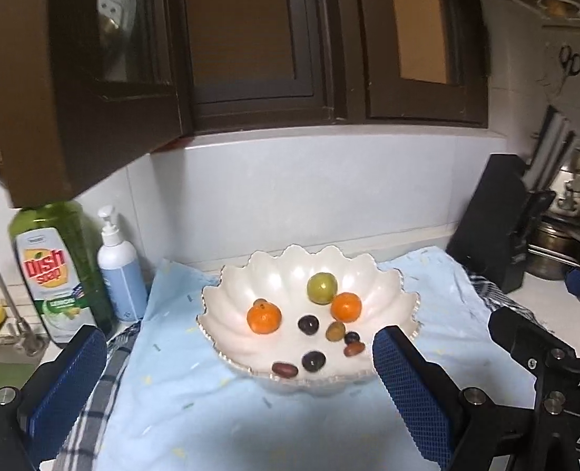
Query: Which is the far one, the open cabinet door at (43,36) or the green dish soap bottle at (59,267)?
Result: the green dish soap bottle
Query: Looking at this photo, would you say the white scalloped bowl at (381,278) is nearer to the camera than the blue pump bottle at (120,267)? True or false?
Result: false
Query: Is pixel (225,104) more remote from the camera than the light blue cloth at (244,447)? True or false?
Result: true
